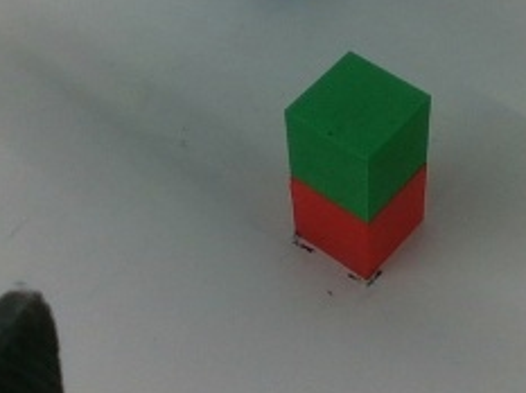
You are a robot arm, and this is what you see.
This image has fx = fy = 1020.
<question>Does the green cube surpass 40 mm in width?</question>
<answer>Yes.</answer>
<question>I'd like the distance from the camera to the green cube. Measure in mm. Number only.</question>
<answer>464</answer>
